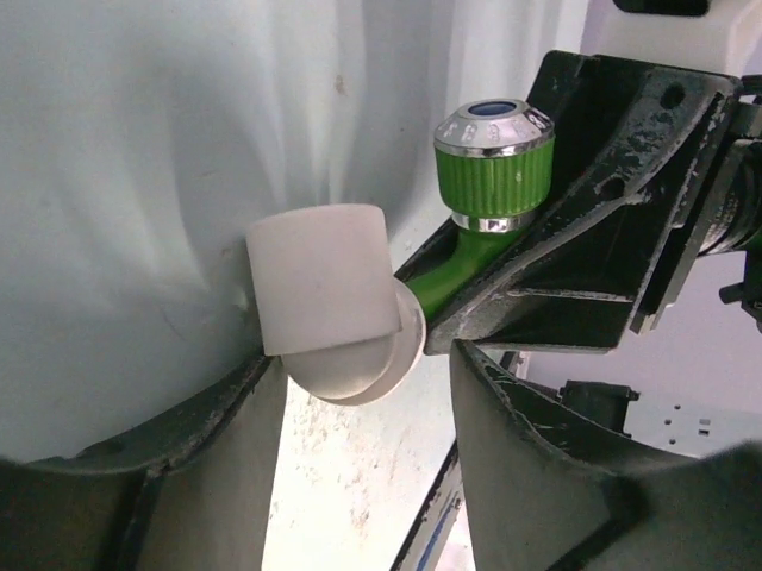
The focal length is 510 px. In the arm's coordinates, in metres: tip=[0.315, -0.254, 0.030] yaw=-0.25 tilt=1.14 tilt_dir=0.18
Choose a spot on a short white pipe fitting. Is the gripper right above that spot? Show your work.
Short white pipe fitting: pixel (341, 315)
Where the gripper would land: (292, 326)
Gap right in the picture ~ -0.024 m, after correcting for the viewing angle (in raw pixels, the point is right of the landing spot)
Gap up in the picture ~ 0.027 m
Picture right, in the arm's axes = (cos(yaw), sin(yaw)) = (cos(-0.25), sin(-0.25)) = (0.969, -0.247)
Picture up, in the arm's axes = (-sin(yaw), cos(yaw)) = (0.247, 0.969)
Move = gap right * picture right + gap up * picture up = -0.024 * (0.969, -0.247) + 0.027 * (0.247, 0.969) = (-0.017, 0.032) m
Goal = tip + move = (0.315, -0.254) + (-0.017, 0.032) = (0.298, -0.222) m
Length of the move = sqrt((-0.017)**2 + 0.032**2) = 0.036 m
Lined up (within 0.02 m)? 0.036 >= 0.02, so no
